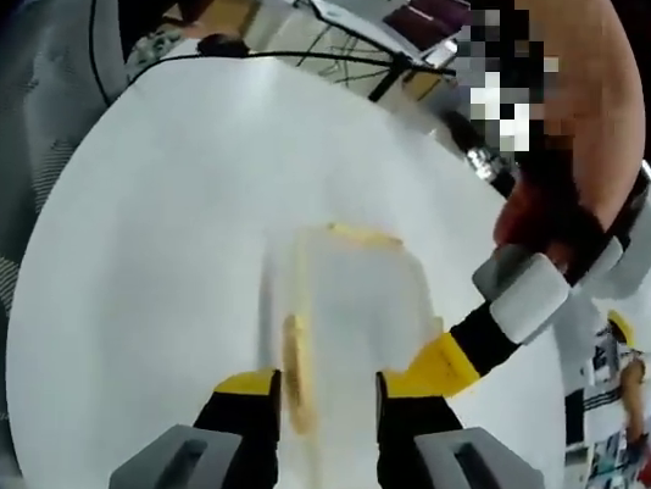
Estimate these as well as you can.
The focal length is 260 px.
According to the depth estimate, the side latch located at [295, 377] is 0.171 m from the camera.
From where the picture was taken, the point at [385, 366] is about 0.213 m away.
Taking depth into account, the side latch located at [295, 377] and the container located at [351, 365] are 0.051 m apart.
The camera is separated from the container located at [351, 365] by 0.198 m.
